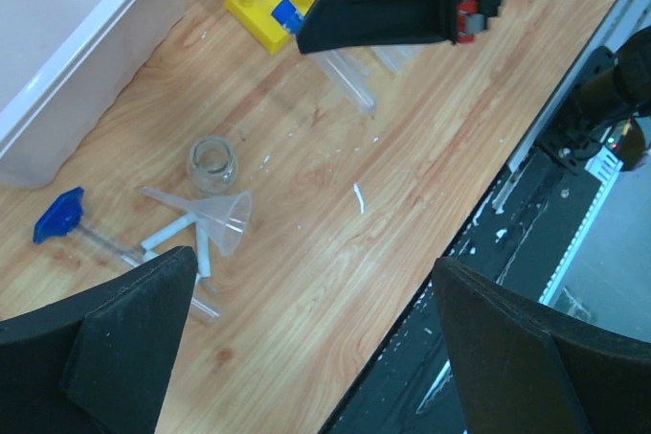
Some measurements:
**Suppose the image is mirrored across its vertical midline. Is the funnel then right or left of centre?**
Right

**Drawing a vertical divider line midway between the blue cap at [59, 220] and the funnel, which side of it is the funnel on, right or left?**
Right

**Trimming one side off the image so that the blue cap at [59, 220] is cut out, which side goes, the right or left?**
Left

